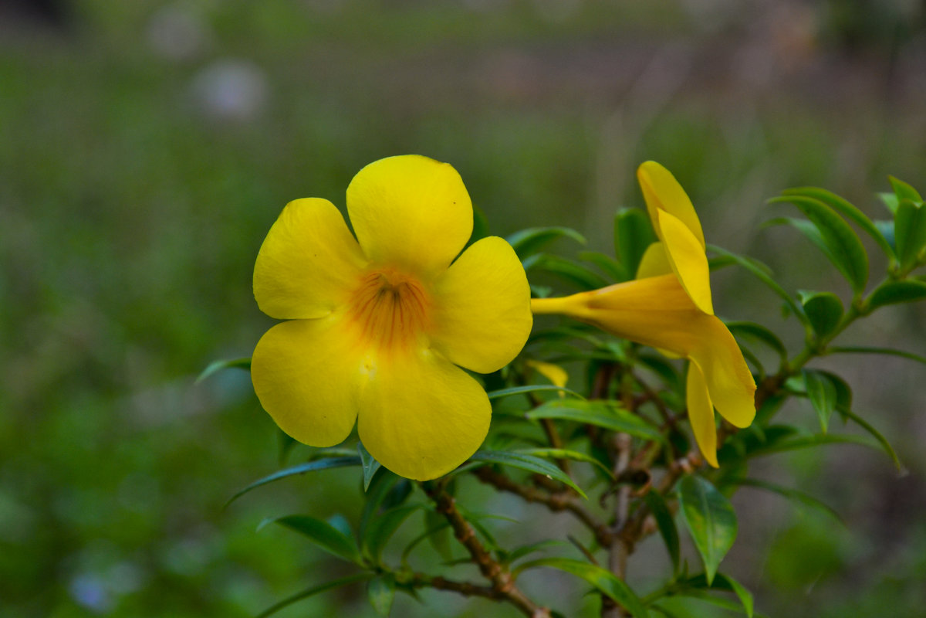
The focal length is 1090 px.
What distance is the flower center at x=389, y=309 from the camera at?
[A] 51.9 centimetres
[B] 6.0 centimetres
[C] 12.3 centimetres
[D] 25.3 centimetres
D
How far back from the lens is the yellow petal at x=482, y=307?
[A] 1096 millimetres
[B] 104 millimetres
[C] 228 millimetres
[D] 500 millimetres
C
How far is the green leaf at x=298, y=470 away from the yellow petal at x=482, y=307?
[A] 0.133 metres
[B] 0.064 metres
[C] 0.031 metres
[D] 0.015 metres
B
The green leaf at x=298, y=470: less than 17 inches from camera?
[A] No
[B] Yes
B
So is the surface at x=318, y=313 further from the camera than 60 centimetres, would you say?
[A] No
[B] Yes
A
